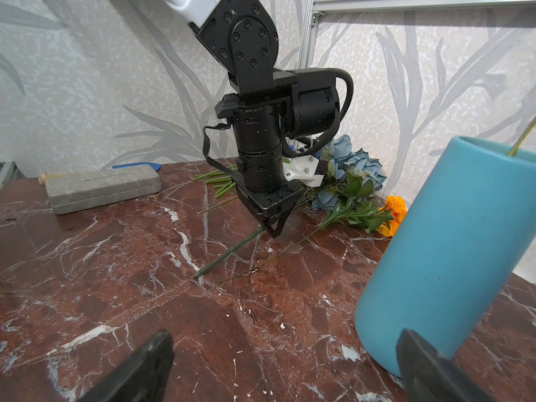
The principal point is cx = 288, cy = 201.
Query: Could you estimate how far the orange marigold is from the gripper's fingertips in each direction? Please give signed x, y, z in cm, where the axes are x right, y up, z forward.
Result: [21.8, 3.9, 35.2]
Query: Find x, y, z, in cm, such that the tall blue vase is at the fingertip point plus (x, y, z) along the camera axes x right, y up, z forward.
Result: [13.3, 2.1, 7.7]
